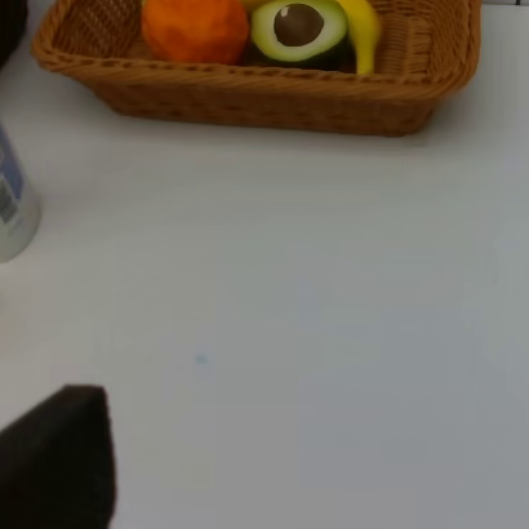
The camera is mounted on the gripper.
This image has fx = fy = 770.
(1) Along the approach vector, what's the offset from the TCP to the white bottle at (3, 207) in centimetres?
Solution: 33.3cm
(2) Tell me if the white bottle at (3, 207) is further right than the fingers.
Solution: no
